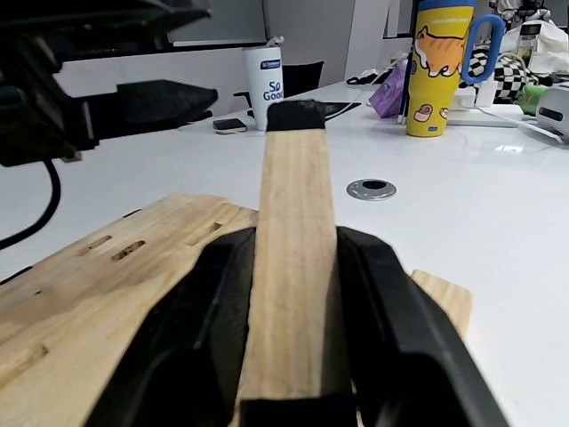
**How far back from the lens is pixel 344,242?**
The camera is 8.3 cm from pixel 344,242.

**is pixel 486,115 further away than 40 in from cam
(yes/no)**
no

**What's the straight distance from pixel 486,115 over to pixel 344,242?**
My estimate is 62.9 cm.

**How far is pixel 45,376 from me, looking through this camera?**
13.4 cm or so.

